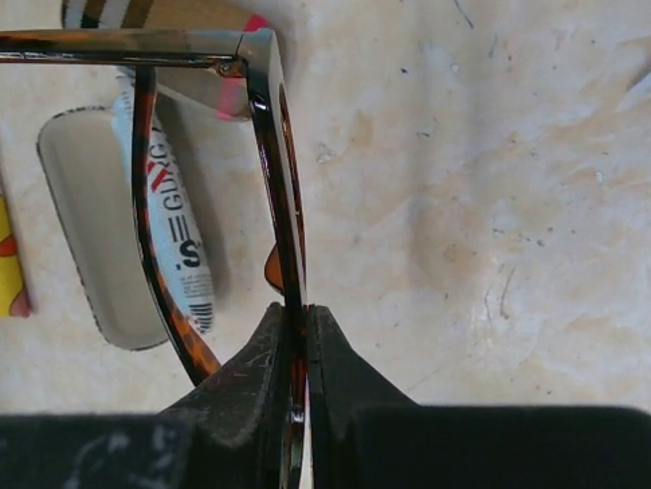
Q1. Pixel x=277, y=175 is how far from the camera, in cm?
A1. 10 centimetres

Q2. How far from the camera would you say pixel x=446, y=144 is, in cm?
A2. 27 centimetres

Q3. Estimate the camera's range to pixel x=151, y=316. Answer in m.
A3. 0.35 metres

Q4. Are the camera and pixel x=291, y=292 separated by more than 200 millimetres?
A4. No

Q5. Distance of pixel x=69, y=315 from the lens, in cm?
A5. 42 centimetres

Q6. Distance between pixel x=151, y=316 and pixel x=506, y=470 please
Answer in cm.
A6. 35 centimetres

